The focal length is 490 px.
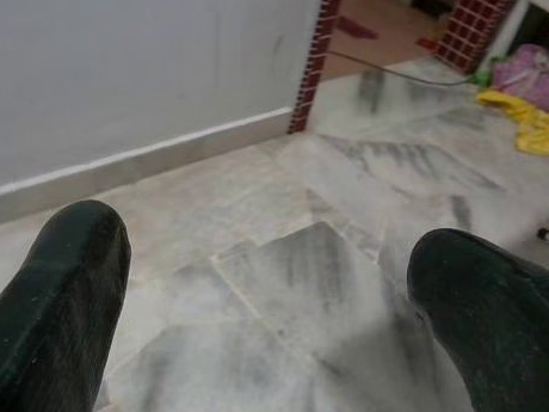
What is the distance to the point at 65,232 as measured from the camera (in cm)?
8.4

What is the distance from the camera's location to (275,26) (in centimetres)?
114.1

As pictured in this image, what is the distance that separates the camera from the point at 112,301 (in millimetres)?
88

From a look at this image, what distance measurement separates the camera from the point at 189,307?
0.926m

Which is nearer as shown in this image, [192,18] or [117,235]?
[117,235]

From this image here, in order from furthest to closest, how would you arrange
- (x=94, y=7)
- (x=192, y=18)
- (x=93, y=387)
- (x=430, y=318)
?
(x=192, y=18) > (x=94, y=7) > (x=430, y=318) > (x=93, y=387)

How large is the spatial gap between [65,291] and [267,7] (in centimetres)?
112.1

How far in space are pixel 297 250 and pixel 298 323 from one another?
0.610ft

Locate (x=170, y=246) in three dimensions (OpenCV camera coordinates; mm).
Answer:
(-223, 86, 1018)

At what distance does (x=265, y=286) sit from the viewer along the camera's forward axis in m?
0.997

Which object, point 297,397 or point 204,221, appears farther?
point 204,221

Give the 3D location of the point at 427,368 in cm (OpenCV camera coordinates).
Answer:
(29.5, 31.3, 94.1)

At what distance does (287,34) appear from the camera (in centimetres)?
118.3

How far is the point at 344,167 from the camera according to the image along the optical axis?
4.384 feet

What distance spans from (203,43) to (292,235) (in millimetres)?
465

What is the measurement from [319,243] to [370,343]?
26.0 centimetres

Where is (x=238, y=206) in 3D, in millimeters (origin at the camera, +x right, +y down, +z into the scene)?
(-87, 0, 1147)

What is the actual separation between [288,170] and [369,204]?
0.227 meters

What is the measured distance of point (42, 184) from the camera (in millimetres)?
974

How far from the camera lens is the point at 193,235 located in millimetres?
1054

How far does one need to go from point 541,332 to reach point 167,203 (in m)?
1.076

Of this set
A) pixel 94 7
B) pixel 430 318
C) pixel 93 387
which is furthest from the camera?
pixel 94 7

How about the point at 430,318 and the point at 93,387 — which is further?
the point at 430,318
